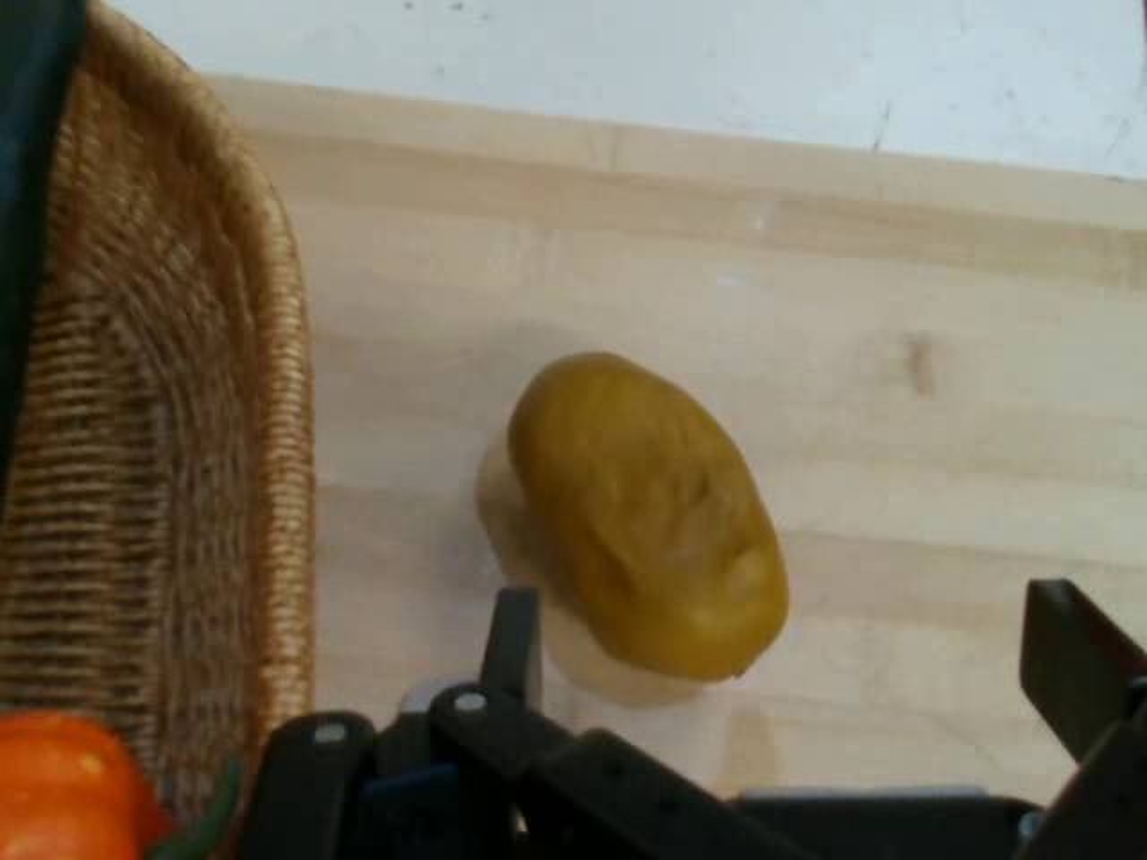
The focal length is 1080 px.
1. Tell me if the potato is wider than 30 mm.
Yes.
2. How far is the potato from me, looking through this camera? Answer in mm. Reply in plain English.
Its depth is about 257 mm.
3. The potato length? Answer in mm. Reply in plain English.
Somewhere around 92 mm.
